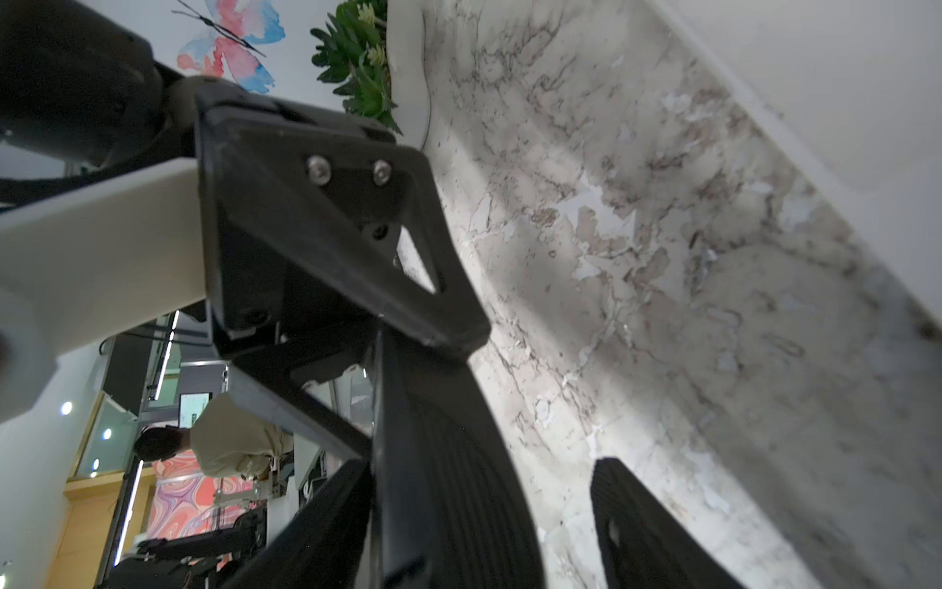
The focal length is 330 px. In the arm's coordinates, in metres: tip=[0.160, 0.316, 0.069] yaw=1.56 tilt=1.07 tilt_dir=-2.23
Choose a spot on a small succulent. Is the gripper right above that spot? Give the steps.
Small succulent: at (371, 91)
Spot straight below the gripper: (615, 437)
Offset right in the image: about -0.173 m
Offset up in the image: about 0.217 m
Image right, in the arm's axes = (cos(yaw), sin(yaw)) = (cos(1.56), sin(1.56)) = (0.011, 1.000)
Image up, in the arm's axes = (-sin(yaw), cos(yaw)) = (-1.000, 0.011)
Move = offset right * image right + offset up * image up = -0.173 * (0.011, 1.000) + 0.217 * (-1.000, 0.011) = (-0.219, -0.171) m
Target = tip + move = (0.160, 0.316) + (-0.219, -0.171) = (-0.059, 0.145) m
Length of the move = sqrt((-0.219)^2 + (-0.171)^2) = 0.278 m
Lined up (within 0.02 m)? 0.278 >= 0.02, so no
